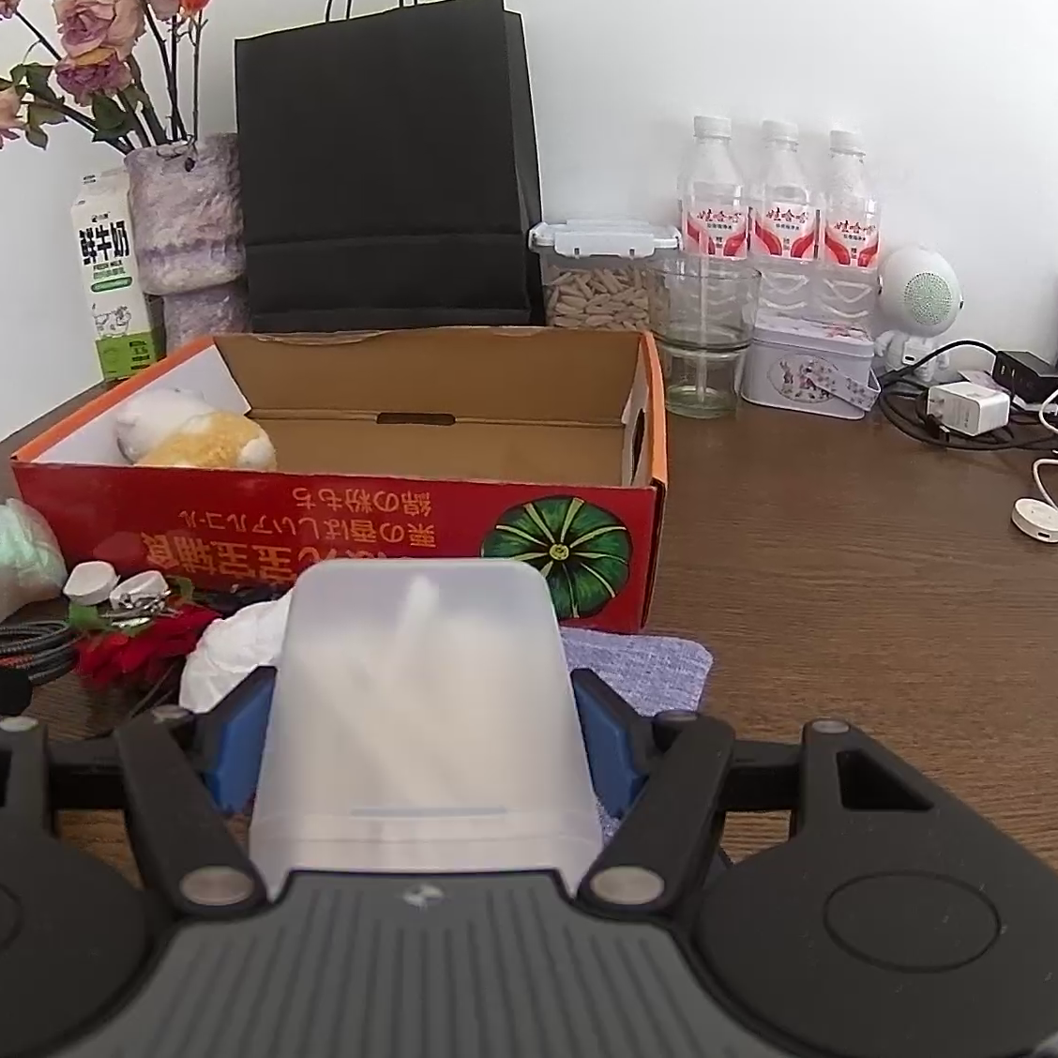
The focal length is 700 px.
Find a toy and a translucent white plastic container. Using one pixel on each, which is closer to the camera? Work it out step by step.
Toy: pixel (195, 430), depth ≈ 36.7 cm
Translucent white plastic container: pixel (425, 712), depth ≈ 10.9 cm
Comparison: 10.9 < 36.7
Closer to the camera: translucent white plastic container
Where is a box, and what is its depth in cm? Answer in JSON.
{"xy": [331, 524], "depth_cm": 28.9}
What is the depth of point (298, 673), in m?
0.115
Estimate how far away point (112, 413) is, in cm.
40.9
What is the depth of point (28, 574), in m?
0.311
